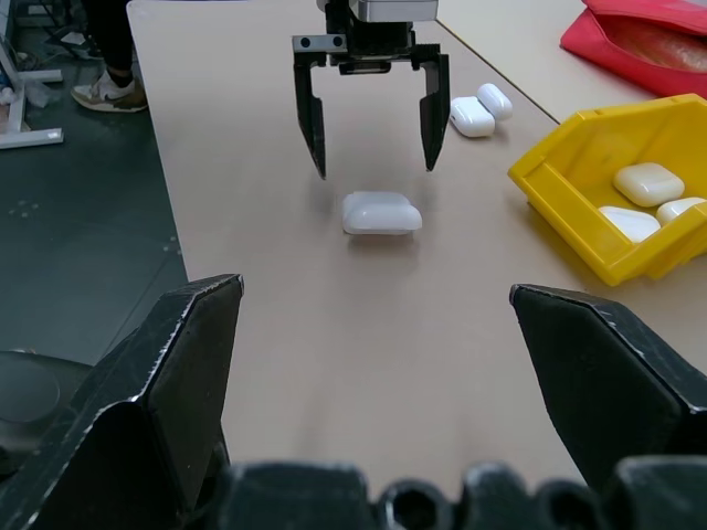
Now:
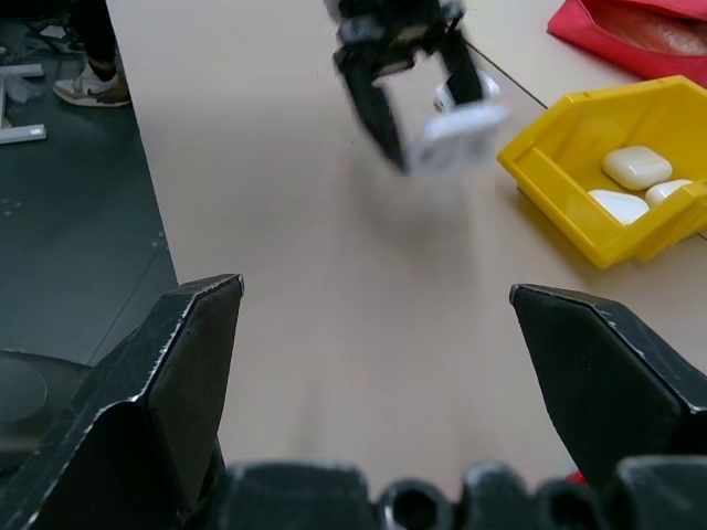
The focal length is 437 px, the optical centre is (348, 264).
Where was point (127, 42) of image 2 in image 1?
[146, 52]
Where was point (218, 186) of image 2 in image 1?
[231, 195]
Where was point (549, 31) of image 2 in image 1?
[562, 46]
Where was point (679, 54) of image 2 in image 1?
[693, 71]
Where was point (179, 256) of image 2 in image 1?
[192, 264]
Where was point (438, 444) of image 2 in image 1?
[443, 458]
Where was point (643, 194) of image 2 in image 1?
[654, 212]
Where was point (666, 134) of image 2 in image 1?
[678, 151]
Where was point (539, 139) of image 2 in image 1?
[550, 155]
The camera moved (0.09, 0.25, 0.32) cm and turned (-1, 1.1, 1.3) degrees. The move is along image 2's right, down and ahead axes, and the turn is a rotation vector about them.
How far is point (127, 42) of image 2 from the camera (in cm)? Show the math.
In image 1: (146, 52)
Lens distortion: small
Corrected for the turn = (146, 52) rotated by (1, -1.1, -1.3) degrees = (129, 45)
Disparity in y = 45 - 42 = 3 px, too small to triangulate
Depth by eye ≈ 43.9 cm
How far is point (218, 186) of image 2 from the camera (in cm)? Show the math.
In image 1: (231, 195)
Lens distortion: small
Corrected for the turn = (231, 195) rotated by (1, -1.1, -1.3) degrees = (220, 190)
Disparity in y = 190 - 186 = 4 px, too small to triangulate
Depth by eye ≈ 31.2 cm
